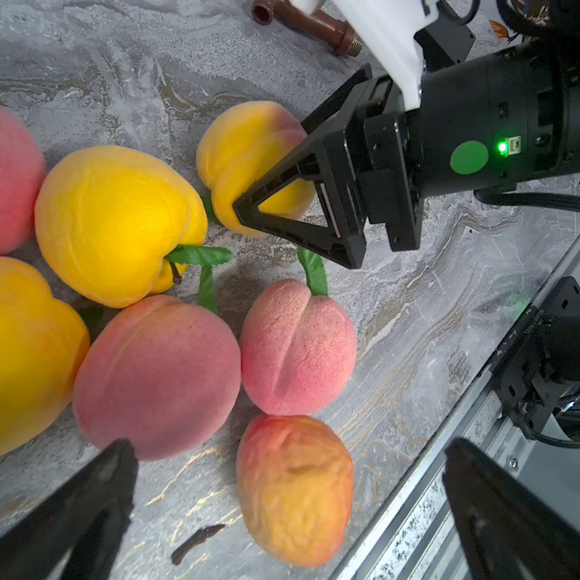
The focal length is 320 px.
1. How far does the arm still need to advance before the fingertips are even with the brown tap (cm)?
29.8
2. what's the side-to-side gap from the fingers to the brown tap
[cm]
right 2.3
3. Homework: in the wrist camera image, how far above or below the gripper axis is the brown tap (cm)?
up 14.4
